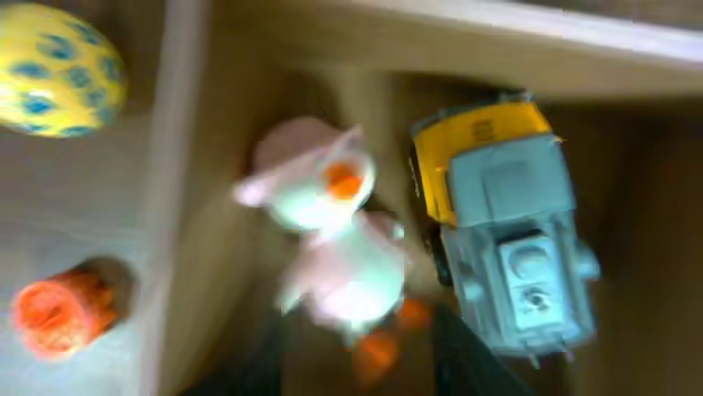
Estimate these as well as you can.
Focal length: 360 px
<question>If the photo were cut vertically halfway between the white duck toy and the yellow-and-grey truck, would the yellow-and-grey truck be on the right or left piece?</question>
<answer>Right.</answer>
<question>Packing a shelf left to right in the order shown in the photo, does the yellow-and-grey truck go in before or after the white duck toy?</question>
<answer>After.</answer>
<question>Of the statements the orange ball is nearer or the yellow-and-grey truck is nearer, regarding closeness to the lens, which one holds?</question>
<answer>The yellow-and-grey truck is nearer.</answer>
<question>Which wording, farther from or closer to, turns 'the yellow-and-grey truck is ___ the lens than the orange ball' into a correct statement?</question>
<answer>Closer to.</answer>
